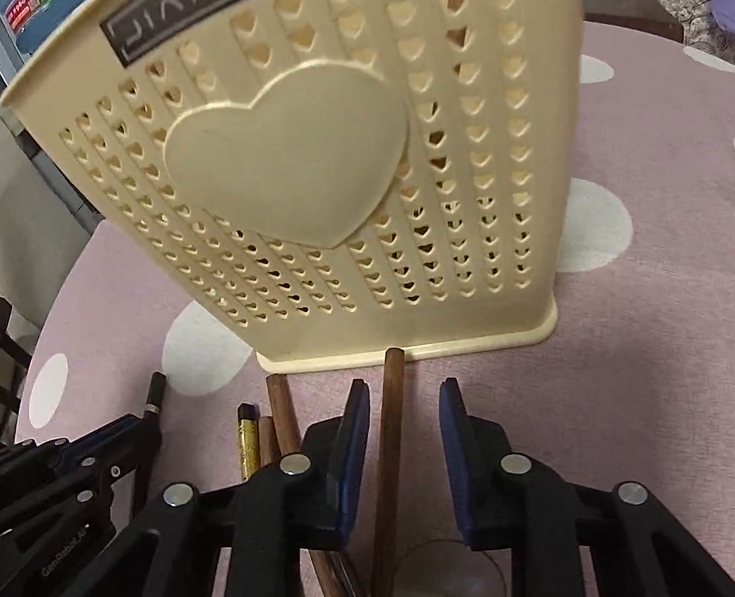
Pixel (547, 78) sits 0.060 m from the camera.
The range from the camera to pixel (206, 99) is 0.066 m.
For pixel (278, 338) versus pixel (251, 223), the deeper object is pixel (278, 338).
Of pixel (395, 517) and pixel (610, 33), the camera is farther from pixel (610, 33).
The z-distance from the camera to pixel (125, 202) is 0.090 m.
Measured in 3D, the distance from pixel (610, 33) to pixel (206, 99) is 0.448 m.
